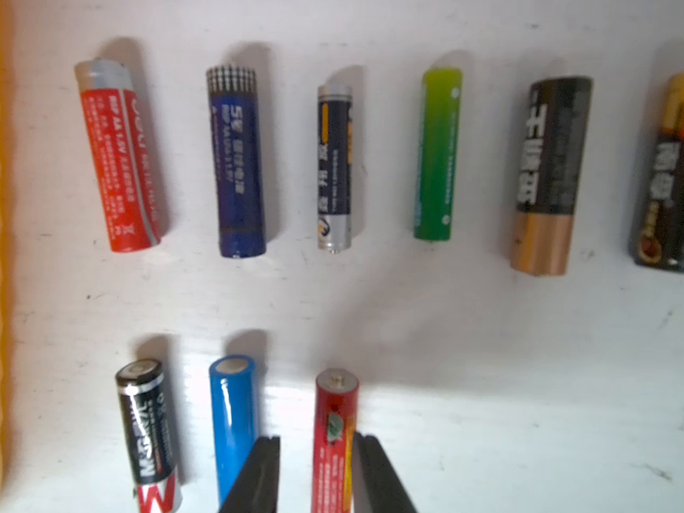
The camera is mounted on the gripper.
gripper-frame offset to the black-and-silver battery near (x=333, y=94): Right by 1 cm, then up by 8 cm, then forward by 4 cm.
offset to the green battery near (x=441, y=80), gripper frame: Right by 3 cm, then up by 8 cm, then forward by 4 cm.
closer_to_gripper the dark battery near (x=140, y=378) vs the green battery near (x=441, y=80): The dark battery.
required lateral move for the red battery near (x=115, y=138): Left.
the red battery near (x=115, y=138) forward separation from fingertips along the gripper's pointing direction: 3 cm.
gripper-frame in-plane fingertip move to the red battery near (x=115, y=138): Left by 5 cm, then up by 7 cm.
